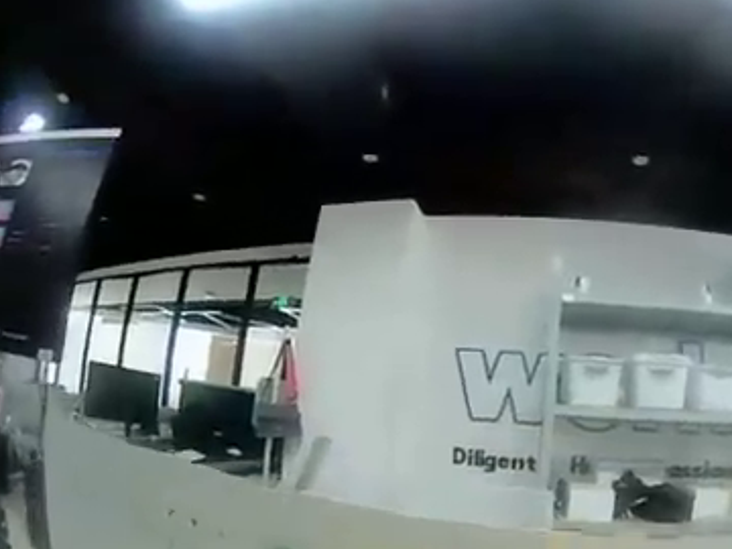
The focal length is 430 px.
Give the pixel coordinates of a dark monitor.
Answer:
(1, 238)

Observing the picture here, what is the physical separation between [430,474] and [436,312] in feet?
3.55

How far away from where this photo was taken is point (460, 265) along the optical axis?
9.578ft

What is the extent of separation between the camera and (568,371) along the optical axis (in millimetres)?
1831

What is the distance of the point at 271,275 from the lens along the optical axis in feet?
14.19

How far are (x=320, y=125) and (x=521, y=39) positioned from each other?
1297mm

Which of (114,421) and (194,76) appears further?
(114,421)

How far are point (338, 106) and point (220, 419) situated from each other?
8.196ft

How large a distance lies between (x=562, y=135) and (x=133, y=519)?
8.051 feet

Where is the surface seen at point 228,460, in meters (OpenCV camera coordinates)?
(-0.907, 1.081, 2.413)

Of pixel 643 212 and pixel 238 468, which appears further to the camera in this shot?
pixel 643 212

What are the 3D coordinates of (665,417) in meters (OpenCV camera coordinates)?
(1.376, 0.633, 1.562)

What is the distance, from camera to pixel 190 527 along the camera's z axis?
8.92 inches

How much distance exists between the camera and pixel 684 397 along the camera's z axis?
156.1 cm

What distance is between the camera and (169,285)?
4.99m

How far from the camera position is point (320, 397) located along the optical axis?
280.8cm

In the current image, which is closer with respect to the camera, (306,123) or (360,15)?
(360,15)

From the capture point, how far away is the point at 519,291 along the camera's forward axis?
269.0 cm
